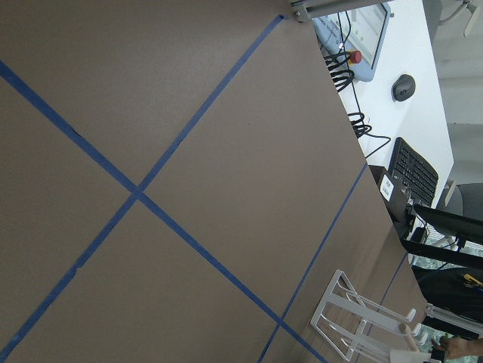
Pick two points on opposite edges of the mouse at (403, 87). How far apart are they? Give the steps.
Actual size ≈ 6.8 cm
Edges: (396, 80), (411, 95)
Apparent size = sqrt((411 - 396)^2 + (95 - 80)^2) = 21 px
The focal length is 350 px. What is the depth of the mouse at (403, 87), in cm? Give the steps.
Depth = focal length * actual size / apparent size = 350 * 6.8 / 21 = 113.3 cm
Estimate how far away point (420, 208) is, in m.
0.942
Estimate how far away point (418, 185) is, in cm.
128.3
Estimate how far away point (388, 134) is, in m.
1.093
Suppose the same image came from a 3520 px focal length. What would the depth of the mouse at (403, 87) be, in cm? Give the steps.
Depth = focal length * actual size / apparent size = 3520 * 6.8 / 21 = 1139.8 cm
